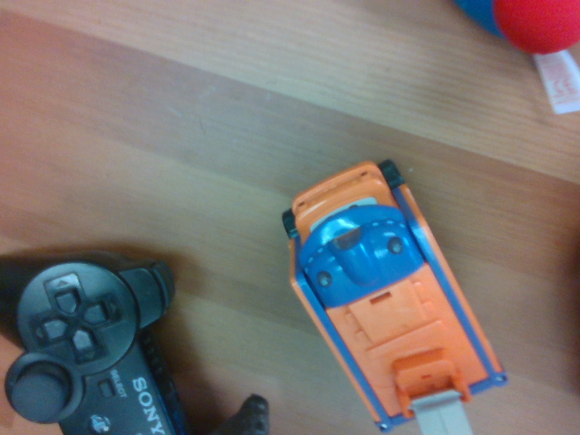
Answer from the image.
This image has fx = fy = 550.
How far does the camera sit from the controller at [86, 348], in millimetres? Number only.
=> 205
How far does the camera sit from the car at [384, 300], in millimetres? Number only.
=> 186
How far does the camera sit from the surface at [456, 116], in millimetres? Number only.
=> 218
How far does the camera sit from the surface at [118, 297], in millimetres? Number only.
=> 205
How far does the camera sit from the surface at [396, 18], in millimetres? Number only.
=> 213
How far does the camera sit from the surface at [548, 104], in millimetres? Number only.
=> 213
